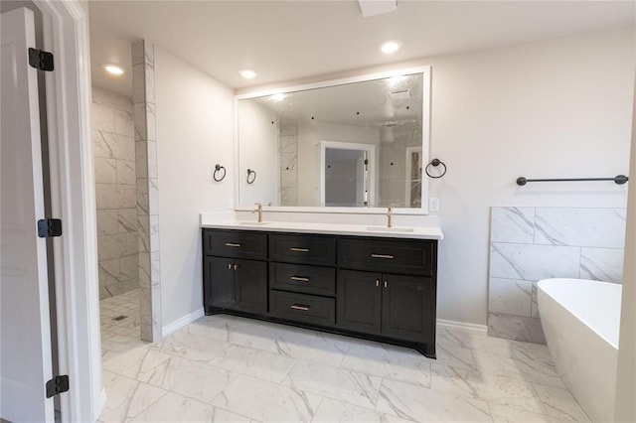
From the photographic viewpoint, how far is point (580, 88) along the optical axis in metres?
2.12

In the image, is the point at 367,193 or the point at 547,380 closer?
the point at 547,380

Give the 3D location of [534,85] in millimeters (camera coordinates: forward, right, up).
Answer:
(2225, 1695, 986)

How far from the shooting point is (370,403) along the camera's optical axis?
1615 millimetres

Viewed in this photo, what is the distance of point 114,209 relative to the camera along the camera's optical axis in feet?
11.1

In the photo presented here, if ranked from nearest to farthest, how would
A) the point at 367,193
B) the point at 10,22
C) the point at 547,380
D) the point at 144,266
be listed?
the point at 10,22 → the point at 547,380 → the point at 144,266 → the point at 367,193

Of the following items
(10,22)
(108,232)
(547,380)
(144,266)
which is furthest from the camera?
(108,232)

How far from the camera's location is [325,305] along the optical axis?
2330 mm

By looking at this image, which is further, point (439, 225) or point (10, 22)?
point (439, 225)

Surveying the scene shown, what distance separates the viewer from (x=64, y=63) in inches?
53.6

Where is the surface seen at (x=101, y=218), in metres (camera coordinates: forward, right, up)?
(3.26, -2.48, -0.09)

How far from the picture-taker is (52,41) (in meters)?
1.35

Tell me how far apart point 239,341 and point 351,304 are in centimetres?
95

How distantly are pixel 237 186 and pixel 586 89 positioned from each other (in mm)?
3159

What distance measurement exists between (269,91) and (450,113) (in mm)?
1809

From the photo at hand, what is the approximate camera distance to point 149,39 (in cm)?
217

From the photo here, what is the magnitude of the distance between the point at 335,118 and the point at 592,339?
2.45 m

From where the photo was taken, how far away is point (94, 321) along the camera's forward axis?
1.49 m

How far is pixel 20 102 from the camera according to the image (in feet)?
4.33

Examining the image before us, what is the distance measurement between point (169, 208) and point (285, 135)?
1.38 metres

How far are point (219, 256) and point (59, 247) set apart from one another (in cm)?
138

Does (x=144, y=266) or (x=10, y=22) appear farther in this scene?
(x=144, y=266)

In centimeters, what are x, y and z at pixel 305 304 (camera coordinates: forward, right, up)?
(239, -10, -78)
